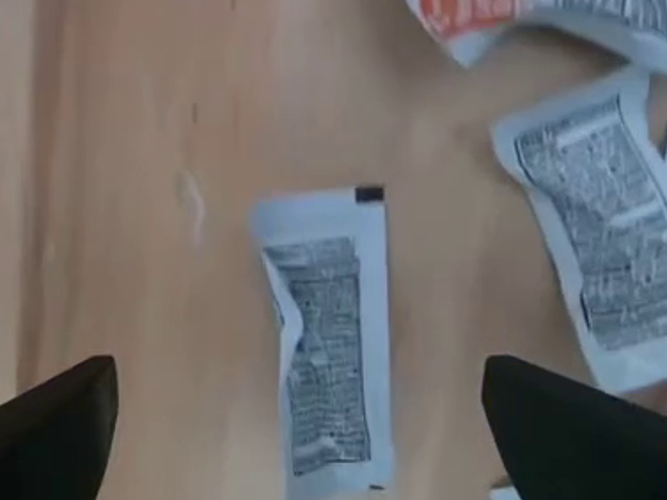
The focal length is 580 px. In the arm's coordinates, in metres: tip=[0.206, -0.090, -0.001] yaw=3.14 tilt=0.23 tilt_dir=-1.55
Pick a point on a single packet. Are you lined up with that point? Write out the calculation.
Single packet: pixel (325, 348)
Going straight down, the gripper lands at: (303, 370)
Gap right in the image ≈ 0.005 m
Gap up in the image ≈ 0.005 m
Image right, in the arm's axes = (cos(yaw), sin(yaw)) = (cos(3.14), sin(3.14)) = (-1.000, 0.002)
Image up, in the arm's axes = (-sin(yaw), cos(yaw)) = (-0.002, -1.000)
Move = gap right × image right + gap up × image up = 0.005 × (-1.000, 0.002) + 0.005 × (-0.002, -1.000) = (-0.005, -0.005) m
Goal = tip + move = (0.206, -0.090) + (-0.005, -0.005) = (0.201, -0.095) m
Distance to move = √((-0.005)² + (-0.005)²) = 0.007 m
Lined up (within 0.02 m)? 0.007 < 0.02, so yes
